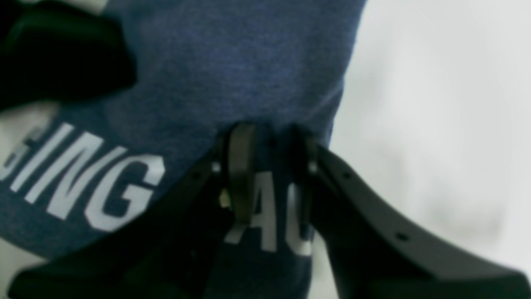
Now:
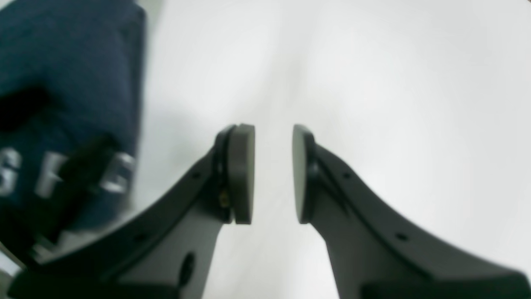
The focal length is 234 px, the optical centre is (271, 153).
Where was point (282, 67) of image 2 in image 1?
[488, 15]
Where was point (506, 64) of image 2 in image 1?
out of view
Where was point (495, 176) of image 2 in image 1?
out of view
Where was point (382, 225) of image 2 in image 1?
on the gripper
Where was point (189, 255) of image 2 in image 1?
on the gripper
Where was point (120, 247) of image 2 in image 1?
on the gripper
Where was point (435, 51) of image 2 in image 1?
out of view
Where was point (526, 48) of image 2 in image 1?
out of view
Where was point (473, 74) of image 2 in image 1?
out of view
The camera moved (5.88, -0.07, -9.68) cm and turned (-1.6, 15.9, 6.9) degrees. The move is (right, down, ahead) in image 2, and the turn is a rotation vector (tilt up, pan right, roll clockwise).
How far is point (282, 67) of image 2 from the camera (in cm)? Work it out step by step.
Same point in image 1: (488, 15)
Lens distortion: small
With the camera's turn undone = (488, 15) rotated by (1.6, -15.9, -6.9) degrees = (378, 13)
Parallax in x = 378 − 282 = 96 px
Pixels from centre = 378 − 271 = 107 px
Depth = (focal length × move right − pixels from centre × move ahead) / parallax = (234 × 5.88 − 107 × (-9.68)) / 96 = (1375.92 − (-1035.76)) / 96 = 2411.68 / 96 = 25.1 cm
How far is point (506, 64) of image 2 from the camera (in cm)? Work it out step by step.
Same point in image 1: out of view, so can't triangulate
Estimated depth ≈ 27.5 cm
